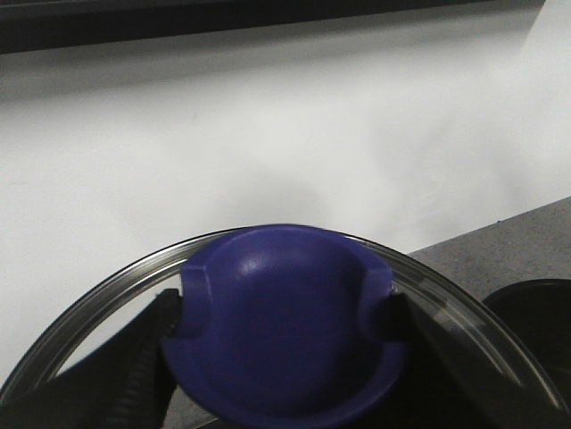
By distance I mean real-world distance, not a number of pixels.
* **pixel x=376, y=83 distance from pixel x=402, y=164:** 105 mm
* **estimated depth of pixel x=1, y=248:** 322 mm
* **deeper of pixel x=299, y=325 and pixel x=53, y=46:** Pixel x=53, y=46
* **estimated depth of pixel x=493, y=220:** 601 mm
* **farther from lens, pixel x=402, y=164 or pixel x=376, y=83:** Pixel x=402, y=164
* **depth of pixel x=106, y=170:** 328 mm
